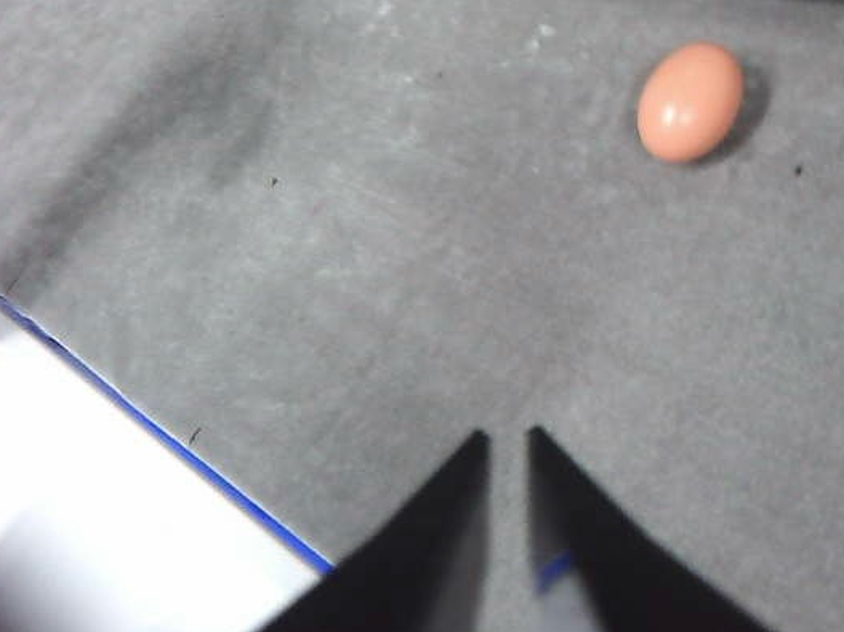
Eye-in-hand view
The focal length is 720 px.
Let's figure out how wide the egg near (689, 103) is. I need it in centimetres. The egg near (689, 103): about 4.5 centimetres.
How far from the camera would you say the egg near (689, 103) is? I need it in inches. I'd say 12.7 inches.
